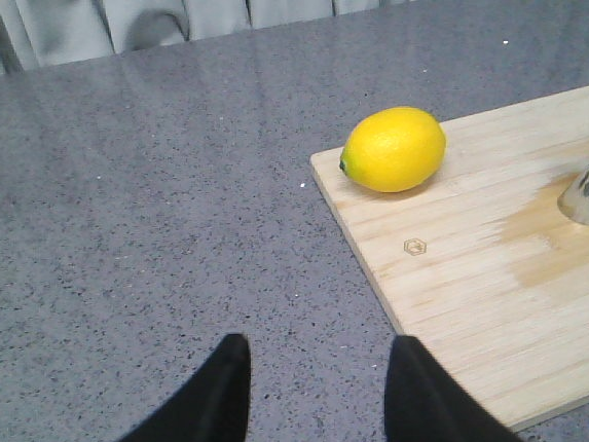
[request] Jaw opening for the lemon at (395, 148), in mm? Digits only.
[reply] 75
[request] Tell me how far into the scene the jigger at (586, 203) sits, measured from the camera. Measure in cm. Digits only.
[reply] 38.8
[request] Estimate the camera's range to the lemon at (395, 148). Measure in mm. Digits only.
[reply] 383
